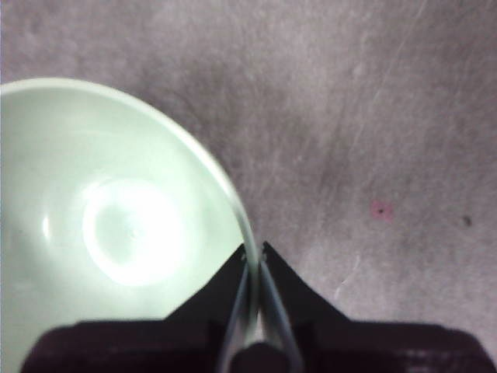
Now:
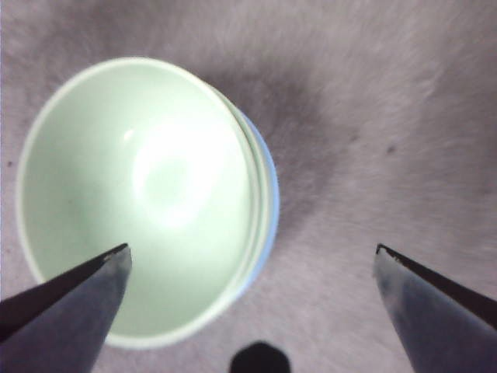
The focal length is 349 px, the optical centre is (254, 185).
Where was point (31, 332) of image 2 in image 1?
on the gripper
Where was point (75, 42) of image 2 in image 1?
out of view
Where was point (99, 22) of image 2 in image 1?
out of view
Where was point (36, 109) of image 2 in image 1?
out of view
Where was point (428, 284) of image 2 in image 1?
on the gripper
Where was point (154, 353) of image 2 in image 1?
out of view
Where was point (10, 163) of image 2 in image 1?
out of view
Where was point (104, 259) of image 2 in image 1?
on the gripper
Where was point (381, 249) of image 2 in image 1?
on the gripper
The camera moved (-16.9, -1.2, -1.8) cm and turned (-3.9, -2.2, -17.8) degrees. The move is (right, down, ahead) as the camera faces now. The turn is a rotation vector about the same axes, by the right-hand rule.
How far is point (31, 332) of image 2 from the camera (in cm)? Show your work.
In image 1: it moves with the camera, so can't triangulate
Estimated depth ≈ 7.8 cm
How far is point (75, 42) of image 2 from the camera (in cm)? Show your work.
In image 1: out of view, so can't triangulate
Estimated depth ≈ 29.0 cm
